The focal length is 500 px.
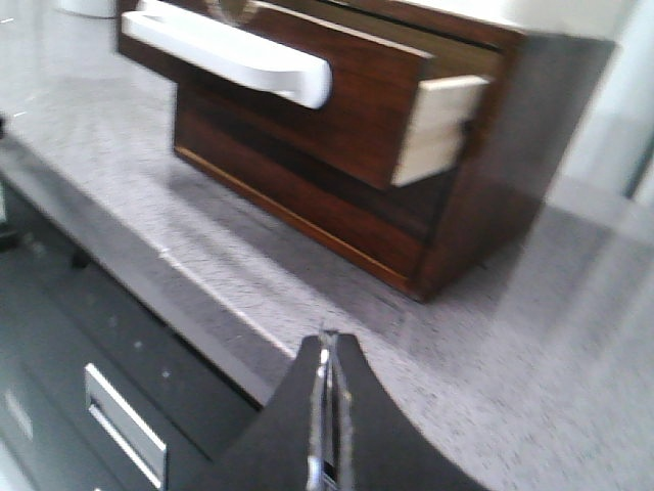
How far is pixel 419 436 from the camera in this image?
0.07m

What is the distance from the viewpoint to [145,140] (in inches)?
23.43

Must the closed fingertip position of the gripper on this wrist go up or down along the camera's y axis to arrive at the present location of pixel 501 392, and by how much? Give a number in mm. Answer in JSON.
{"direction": "down", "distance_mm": 71}

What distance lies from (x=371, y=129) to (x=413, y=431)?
0.752ft

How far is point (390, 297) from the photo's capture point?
0.40 metres

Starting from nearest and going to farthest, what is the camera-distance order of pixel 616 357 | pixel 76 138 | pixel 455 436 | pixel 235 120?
pixel 455 436 → pixel 616 357 → pixel 235 120 → pixel 76 138

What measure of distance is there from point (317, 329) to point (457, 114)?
172 millimetres

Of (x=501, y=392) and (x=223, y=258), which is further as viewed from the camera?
(x=223, y=258)

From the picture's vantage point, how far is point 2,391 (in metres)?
0.94

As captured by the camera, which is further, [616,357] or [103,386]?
[103,386]

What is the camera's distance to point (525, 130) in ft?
1.25

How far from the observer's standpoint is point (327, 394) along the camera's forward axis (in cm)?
8.9

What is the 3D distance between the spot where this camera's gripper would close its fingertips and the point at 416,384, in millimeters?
222

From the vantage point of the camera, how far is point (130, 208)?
45.3cm

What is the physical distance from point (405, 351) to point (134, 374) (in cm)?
31.9

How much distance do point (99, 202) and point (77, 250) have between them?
120 mm

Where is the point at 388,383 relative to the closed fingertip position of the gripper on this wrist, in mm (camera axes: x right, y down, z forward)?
(36, 62, 202)

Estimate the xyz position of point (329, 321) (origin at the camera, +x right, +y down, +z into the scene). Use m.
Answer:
(-0.001, 0.063, 0.361)

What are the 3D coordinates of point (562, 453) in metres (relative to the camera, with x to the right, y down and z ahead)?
(0.135, 0.127, 0.294)

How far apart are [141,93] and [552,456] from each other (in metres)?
0.70

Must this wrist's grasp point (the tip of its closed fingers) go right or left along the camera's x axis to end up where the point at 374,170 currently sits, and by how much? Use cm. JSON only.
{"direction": "right", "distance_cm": 2.5}

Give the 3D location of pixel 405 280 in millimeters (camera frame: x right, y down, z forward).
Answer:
(59, 36, 398)

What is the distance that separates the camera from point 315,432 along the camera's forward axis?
75 millimetres

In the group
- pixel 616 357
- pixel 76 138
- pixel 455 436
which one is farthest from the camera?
pixel 76 138

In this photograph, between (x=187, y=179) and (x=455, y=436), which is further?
(x=187, y=179)

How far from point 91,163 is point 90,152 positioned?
28 mm

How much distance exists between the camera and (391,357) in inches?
13.40
